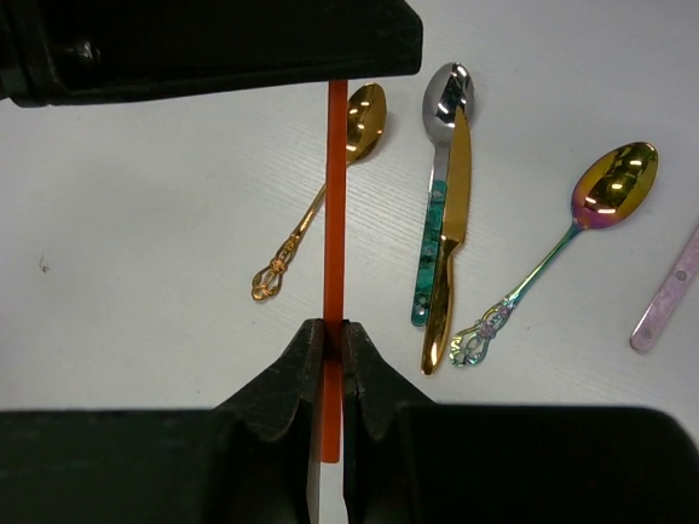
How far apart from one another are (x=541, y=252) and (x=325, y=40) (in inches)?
11.72

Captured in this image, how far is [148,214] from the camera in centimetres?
44.4

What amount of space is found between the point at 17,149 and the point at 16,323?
19.5 cm

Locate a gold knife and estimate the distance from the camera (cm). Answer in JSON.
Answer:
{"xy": [450, 230], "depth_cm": 37.1}

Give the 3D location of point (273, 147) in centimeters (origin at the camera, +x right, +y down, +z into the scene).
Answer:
(-6.9, -10.4, 43.1)

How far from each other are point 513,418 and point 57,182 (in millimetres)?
553

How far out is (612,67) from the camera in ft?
1.25

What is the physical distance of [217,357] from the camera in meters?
0.39

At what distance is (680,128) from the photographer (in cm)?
35.8

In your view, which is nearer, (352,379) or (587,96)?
(352,379)

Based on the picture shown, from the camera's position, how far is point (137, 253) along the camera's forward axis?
436 millimetres

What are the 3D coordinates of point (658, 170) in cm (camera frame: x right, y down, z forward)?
(22.6, -6.7, 35.4)

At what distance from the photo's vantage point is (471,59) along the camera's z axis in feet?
1.34

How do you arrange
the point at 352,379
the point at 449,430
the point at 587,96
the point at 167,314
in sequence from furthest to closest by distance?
the point at 167,314
the point at 587,96
the point at 352,379
the point at 449,430

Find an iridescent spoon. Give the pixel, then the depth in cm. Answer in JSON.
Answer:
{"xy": [590, 200], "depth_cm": 34.2}

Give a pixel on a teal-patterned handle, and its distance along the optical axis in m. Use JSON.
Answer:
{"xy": [438, 186], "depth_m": 0.378}

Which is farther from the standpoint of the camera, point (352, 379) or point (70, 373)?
point (70, 373)

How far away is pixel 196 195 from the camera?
1.433 feet

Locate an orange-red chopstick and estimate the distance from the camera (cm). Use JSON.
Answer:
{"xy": [336, 218], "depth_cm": 13.1}

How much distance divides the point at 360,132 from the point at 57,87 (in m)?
0.32

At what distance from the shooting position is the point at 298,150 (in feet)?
1.39
